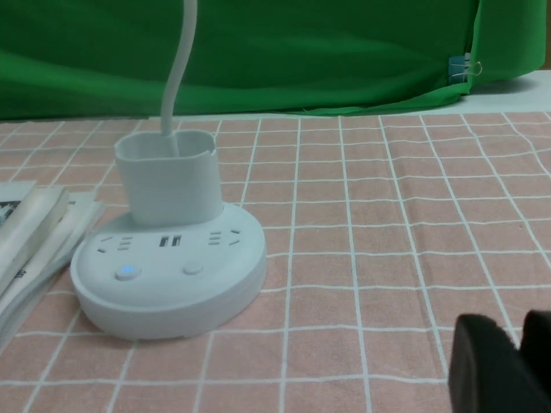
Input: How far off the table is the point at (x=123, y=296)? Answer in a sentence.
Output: The point at (x=123, y=296) is 2.9cm above the table.
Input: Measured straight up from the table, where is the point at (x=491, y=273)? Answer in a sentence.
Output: The point at (x=491, y=273) is 0.0cm above the table.
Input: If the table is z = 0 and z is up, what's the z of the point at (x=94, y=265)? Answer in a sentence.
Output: Relative to the table, the height of the point at (x=94, y=265) is 3.2cm.
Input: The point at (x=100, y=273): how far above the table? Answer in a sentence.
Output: Measured up from the table, the point at (x=100, y=273) is at 3.1cm.
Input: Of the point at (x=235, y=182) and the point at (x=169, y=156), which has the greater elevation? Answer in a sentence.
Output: Of the point at (x=235, y=182) and the point at (x=169, y=156), the point at (x=169, y=156) is higher.
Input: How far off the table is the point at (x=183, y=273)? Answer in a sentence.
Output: Measured up from the table, the point at (x=183, y=273) is at 3.2cm.
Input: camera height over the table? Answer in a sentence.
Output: The lens's height over the table is 25.6cm.
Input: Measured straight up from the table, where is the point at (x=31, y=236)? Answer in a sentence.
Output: Measured up from the table, the point at (x=31, y=236) is at 2.5cm.
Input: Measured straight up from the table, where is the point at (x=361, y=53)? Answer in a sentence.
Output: Measured up from the table, the point at (x=361, y=53) is at 6.3cm.
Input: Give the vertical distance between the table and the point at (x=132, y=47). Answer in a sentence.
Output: Relative to the table, the height of the point at (x=132, y=47) is 7.8cm.
